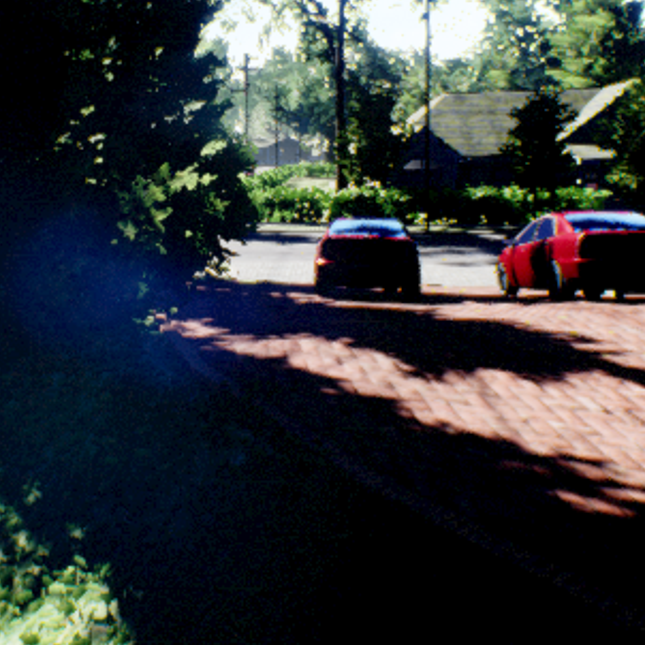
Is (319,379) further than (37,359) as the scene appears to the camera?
No

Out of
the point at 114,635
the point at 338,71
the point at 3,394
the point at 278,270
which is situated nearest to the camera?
the point at 114,635

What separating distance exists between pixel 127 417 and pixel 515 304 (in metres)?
8.01

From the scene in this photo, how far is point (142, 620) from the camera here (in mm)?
4198

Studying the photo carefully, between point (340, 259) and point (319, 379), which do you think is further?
point (340, 259)

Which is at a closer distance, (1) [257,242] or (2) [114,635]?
(2) [114,635]

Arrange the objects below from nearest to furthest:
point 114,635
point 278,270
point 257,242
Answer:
point 114,635
point 278,270
point 257,242

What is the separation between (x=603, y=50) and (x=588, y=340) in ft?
254

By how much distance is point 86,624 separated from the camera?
13.6 ft

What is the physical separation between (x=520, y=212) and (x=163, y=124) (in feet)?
91.0

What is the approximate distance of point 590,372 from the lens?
8.06m

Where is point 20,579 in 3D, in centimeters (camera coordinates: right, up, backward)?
(-206, -172, -471)

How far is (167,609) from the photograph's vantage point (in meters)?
4.19

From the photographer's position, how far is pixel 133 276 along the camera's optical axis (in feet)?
28.6

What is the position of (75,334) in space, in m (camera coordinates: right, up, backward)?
(-3.05, -0.16, -8.24)

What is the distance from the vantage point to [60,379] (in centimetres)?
731

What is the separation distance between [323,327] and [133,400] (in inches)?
155

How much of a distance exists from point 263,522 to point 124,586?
1.01 m

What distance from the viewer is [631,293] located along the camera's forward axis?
1756cm

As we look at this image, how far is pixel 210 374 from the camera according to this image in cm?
726

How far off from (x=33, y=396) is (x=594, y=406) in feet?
17.6

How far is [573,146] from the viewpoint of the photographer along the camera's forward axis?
4412cm

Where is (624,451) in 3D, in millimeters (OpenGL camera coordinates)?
(2250, -915, -6151)
